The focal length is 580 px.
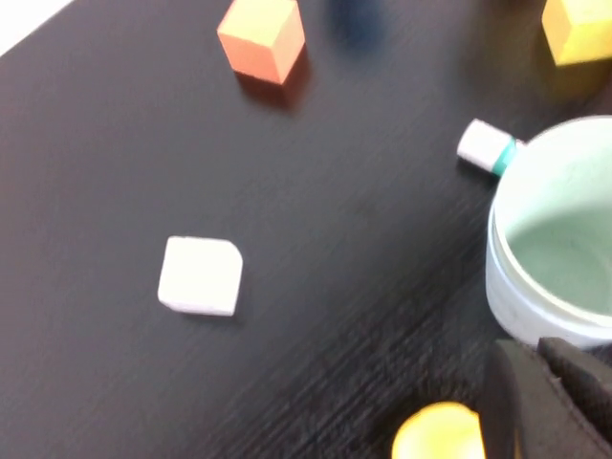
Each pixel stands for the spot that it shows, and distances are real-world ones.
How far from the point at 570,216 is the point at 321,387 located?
147mm

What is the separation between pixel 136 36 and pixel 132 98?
2.14 inches

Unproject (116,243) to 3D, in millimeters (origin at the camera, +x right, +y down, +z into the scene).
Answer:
(-117, 5, 357)

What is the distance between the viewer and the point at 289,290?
32.6 cm

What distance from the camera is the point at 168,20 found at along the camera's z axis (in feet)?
1.39

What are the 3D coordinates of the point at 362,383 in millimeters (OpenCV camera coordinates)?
(28, 76, 299)

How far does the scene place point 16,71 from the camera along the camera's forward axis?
0.43 metres

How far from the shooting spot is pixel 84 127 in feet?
1.31

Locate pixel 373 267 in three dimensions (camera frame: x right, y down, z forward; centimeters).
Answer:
(3.6, 1.8, 32.2)

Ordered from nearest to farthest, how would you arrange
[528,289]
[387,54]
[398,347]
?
[528,289]
[398,347]
[387,54]

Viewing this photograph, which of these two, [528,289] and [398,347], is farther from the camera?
[398,347]

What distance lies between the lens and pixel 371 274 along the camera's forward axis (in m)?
0.32

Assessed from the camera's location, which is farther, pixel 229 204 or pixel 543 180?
pixel 229 204

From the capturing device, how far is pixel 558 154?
0.22m

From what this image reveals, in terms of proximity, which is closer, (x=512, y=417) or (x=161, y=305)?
(x=512, y=417)

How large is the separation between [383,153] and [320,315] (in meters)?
0.10

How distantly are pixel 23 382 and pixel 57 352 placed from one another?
2.4cm

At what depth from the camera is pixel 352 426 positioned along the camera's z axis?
0.29 metres

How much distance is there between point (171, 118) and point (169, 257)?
0.380 feet

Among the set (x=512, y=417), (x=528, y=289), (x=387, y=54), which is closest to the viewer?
(x=512, y=417)

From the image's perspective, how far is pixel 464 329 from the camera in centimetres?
30.1

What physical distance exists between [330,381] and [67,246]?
184 mm

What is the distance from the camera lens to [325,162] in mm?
353
